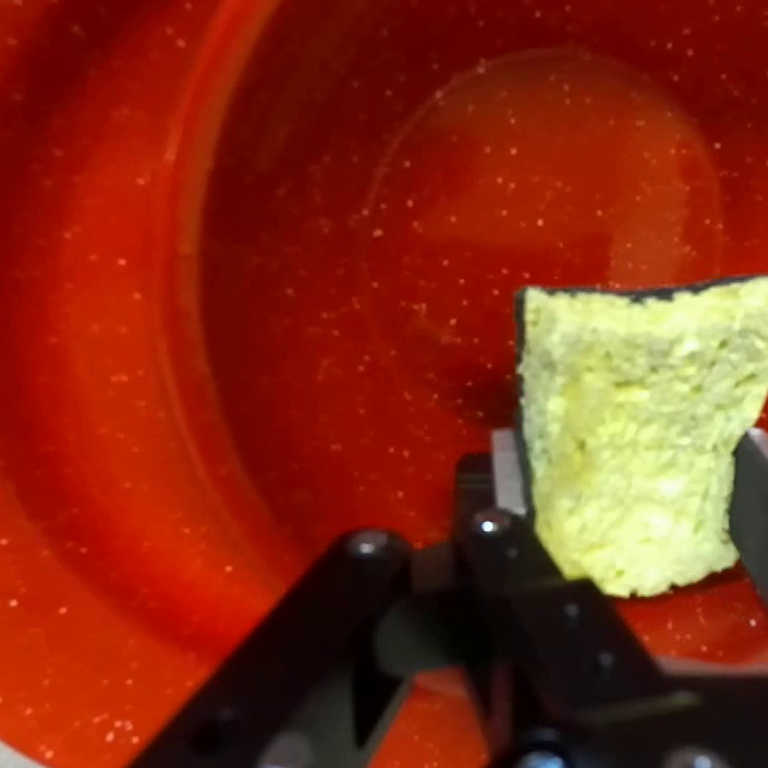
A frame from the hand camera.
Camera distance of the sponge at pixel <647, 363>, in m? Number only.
0.151
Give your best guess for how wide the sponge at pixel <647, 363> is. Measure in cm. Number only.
4.4
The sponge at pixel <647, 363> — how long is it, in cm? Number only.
6.2
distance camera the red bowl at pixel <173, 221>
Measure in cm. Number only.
13.8
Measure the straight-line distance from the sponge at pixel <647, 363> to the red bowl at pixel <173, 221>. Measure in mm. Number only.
89
